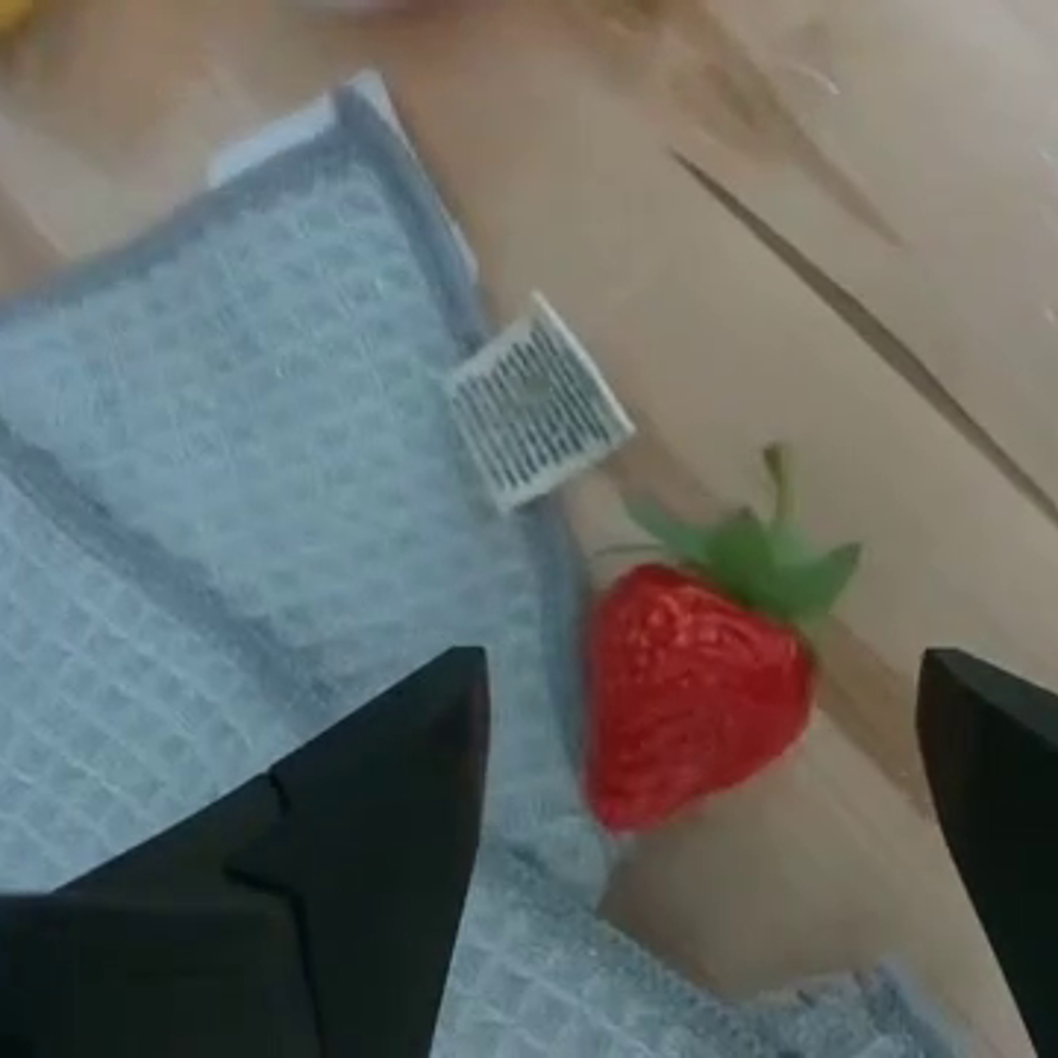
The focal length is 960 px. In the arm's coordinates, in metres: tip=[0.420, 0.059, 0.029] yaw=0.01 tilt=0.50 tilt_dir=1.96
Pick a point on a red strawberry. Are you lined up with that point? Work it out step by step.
Red strawberry: pixel (697, 683)
Going straight down, the gripper lands at: (737, 685)
Gap right in the image ~ -0.005 m
Gap up in the image ~ 0.000 m
Image right, in the arm's axes = (cos(yaw), sin(yaw)) = (cos(0.01), sin(0.01)) = (1.000, 0.010)
Image up, in the arm's axes = (-sin(yaw), cos(yaw)) = (-0.010, 1.000)
Move = gap right * image right + gap up * image up = -0.005 * (1.000, 0.010) + 0.000 * (-0.010, 1.000) = (-0.005, 0.000) m
New position = tip + move = (0.420, 0.059) + (-0.005, 0.000) = (0.415, 0.059) m
Distance to move = sqrt((-0.005)**2 + 0.000**2) = 0.005 m
Lined up (within 0.02 m)? 0.005 < 0.02, so yes
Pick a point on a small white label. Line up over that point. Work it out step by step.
Small white label: pixel (533, 404)
Going straight down, the gripper lands at: (737, 685)
Gap right in the image ~ -0.032 m
Gap up in the image ~ 0.040 m
Image right, in the arm's axes = (cos(yaw), sin(yaw)) = (cos(0.01), sin(0.01)) = (1.000, 0.010)
Image up, in the arm's axes = (-sin(yaw), cos(yaw)) = (-0.010, 1.000)
Move = gap right * image right + gap up * image up = -0.032 * (1.000, 0.010) + 0.040 * (-0.010, 1.000) = (-0.032, 0.040) m
New position = tip + move = (0.420, 0.059) + (-0.032, 0.040) = (0.388, 0.099) m
Distance to move = sqrt((-0.032)**2 + 0.040**2) = 0.051 m
Lined up already (within 0.02 m)? 0.051 >= 0.02, so no
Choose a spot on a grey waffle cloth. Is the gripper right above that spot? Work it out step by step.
Grey waffle cloth: pixel (54, 559)
Going straight down, the gripper lands at: (737, 685)
Gap right in the image ~ -0.114 m
Gap up in the image ~ 0.018 m
Image right, in the arm's axes = (cos(yaw), sin(yaw)) = (cos(0.01), sin(0.01)) = (1.000, 0.010)
Image up, in the arm's axes = (-sin(yaw), cos(yaw)) = (-0.010, 1.000)
Move = gap right * image right + gap up * image up = -0.114 * (1.000, 0.010) + 0.018 * (-0.010, 1.000) = (-0.114, 0.017) m
New position = tip + move = (0.420, 0.059) + (-0.114, 0.017) = (0.306, 0.076) m
Distance to move = sqrt((-0.114)**2 + 0.017**2) = 0.115 m
Lined up (within 0.02 m)? 0.115 >= 0.02, so no
